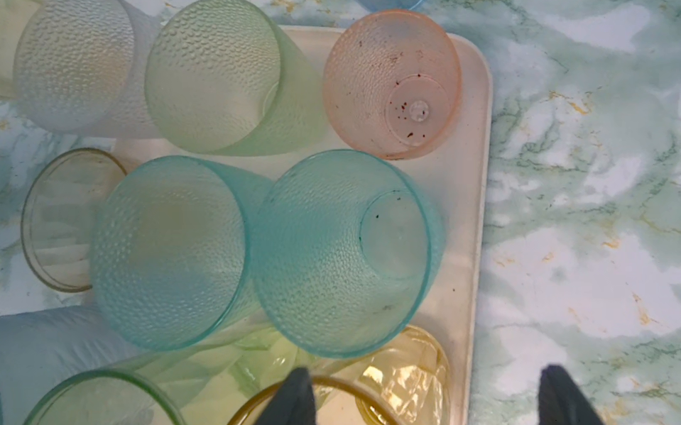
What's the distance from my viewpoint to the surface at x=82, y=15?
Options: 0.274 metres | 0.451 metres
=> 0.274 metres
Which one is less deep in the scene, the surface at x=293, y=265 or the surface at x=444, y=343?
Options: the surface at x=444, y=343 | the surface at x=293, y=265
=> the surface at x=293, y=265
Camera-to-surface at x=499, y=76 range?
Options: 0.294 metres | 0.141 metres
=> 0.294 metres
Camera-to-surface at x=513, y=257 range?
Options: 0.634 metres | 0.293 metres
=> 0.293 metres
